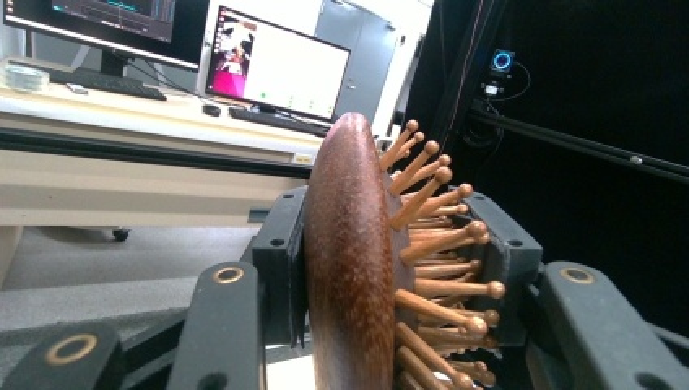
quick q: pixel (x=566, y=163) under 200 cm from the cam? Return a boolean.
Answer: true
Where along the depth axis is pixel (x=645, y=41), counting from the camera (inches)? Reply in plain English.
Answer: From where the picture was taken, pixel (x=645, y=41) is about 38.0 in away.
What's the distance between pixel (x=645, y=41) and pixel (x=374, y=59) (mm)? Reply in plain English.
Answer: Pixel (x=645, y=41) and pixel (x=374, y=59) sit about 4175 mm from each other.
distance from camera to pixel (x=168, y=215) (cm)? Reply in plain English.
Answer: From where the picture was taken, pixel (x=168, y=215) is about 130.8 cm away.
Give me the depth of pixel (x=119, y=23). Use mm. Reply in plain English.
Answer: The estimated depth of pixel (x=119, y=23) from the camera is 1310 mm.
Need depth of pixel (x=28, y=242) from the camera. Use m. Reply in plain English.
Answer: From the lens, pixel (x=28, y=242) is about 1.477 m away.
